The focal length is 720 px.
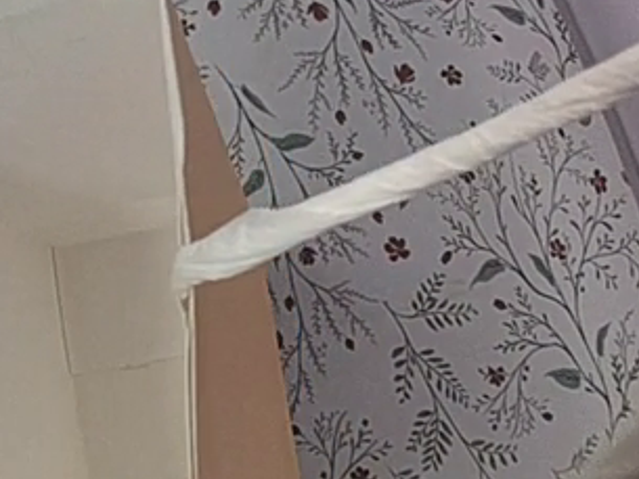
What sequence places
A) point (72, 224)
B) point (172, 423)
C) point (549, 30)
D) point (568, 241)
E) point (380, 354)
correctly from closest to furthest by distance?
point (72, 224), point (172, 423), point (380, 354), point (568, 241), point (549, 30)

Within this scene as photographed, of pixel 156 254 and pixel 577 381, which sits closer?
pixel 156 254

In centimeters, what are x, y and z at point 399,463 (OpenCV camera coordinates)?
(5.1, 13.4, 41.7)

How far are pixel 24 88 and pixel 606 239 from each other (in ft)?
1.464

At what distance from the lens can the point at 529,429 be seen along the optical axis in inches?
17.91

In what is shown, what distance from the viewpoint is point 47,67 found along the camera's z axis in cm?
19.4

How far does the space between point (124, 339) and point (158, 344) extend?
0.017m

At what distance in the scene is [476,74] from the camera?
51.2cm

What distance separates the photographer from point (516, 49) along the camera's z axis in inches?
21.08

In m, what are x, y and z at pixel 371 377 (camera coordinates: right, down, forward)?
(0.032, 0.082, 0.424)

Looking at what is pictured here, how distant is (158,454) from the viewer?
34.1 centimetres

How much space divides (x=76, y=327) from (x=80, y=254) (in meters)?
0.038

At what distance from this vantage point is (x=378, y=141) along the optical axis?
0.466 metres

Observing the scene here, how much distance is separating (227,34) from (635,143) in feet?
1.154

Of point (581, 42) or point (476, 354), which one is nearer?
point (476, 354)

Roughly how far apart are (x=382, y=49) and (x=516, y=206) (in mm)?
145

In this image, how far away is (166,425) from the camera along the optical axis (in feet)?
1.132

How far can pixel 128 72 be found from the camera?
0.662ft

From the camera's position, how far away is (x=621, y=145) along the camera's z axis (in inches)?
21.95

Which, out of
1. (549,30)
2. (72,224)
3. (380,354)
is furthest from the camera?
(549,30)

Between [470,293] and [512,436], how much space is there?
98mm

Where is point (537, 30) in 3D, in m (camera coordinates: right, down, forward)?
(0.182, -0.164, 0.550)

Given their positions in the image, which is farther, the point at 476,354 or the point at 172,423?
the point at 476,354
